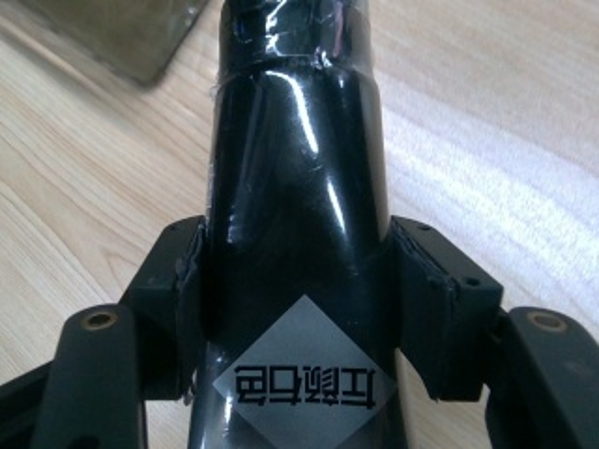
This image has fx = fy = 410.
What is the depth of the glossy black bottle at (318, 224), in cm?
8.8
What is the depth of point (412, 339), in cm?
8.1
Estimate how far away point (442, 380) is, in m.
0.07
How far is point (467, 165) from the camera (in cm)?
14.7
